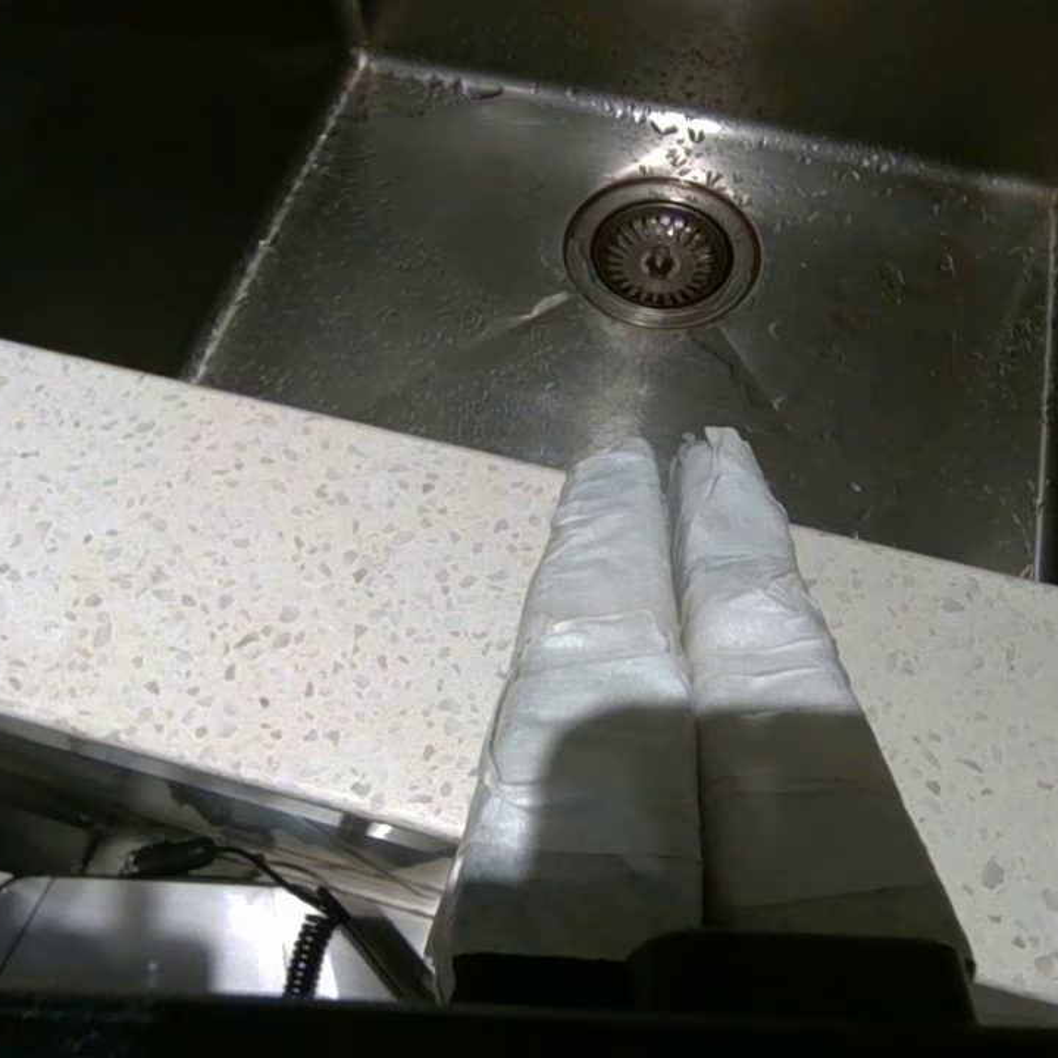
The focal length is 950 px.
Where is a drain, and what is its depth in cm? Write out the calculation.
Location: (659, 240)
Edges: (566, 253), (757, 253)
Size in pixels = 757 - 566 = 191 px
Real size: about 11.7 cm
Distance = focal length * real size / size in pixels = 950 * 11.7 / 191 = 58.2 cm
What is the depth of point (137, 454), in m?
0.259
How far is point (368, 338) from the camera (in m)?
0.559
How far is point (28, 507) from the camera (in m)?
0.252
